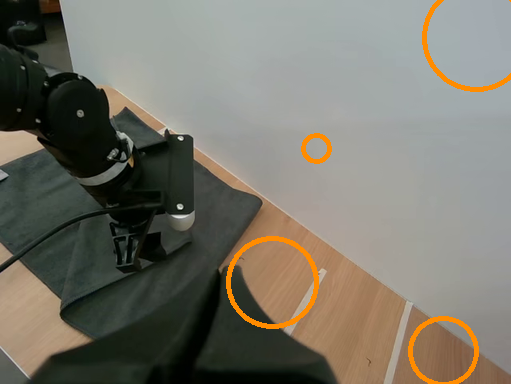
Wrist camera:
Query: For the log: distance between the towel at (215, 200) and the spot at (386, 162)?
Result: About 12.1 inches
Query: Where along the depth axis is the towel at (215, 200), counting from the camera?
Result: About 23.3 inches
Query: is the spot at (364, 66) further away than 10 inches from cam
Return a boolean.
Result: True
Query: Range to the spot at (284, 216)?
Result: About 24.5 inches
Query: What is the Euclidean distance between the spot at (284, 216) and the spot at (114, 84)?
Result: About 19.9 inches
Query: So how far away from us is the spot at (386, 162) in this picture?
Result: About 17.9 inches
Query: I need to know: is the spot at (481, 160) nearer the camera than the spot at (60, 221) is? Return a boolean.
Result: True
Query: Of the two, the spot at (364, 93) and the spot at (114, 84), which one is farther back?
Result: The spot at (114, 84)
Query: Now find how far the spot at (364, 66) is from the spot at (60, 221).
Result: About 19.6 inches
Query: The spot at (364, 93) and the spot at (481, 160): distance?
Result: About 6.6 inches
